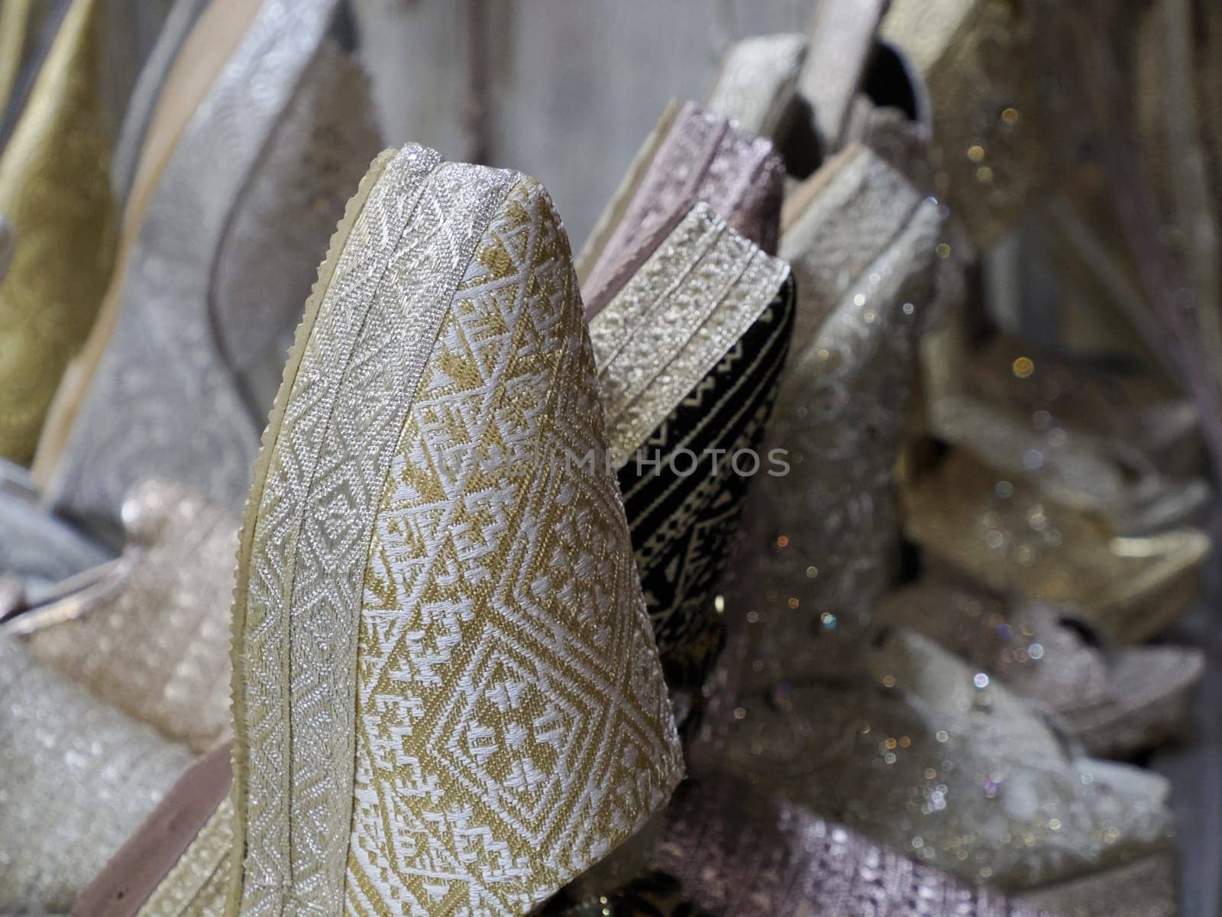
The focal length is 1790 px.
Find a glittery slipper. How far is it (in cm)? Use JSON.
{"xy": [835, 425], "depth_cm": 51.0}
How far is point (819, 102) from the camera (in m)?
0.547
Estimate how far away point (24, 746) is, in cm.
44.8
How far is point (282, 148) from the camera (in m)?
0.562
